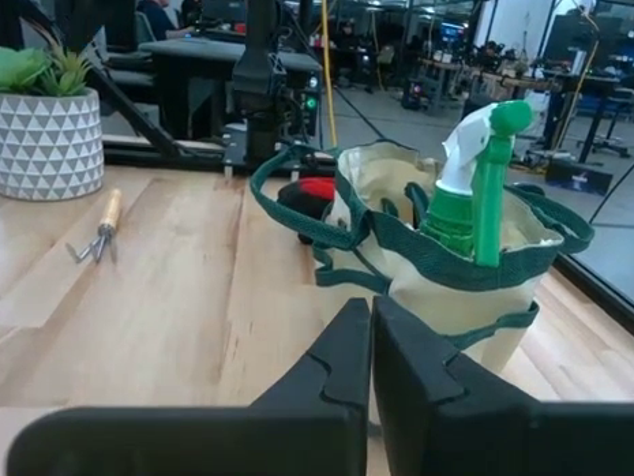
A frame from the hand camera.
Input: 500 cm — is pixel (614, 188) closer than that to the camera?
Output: yes
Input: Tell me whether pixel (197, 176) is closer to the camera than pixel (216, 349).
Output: no
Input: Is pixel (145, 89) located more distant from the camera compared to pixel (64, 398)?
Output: yes
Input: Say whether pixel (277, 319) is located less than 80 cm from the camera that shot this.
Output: yes
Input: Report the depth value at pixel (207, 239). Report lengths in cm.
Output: 51.2
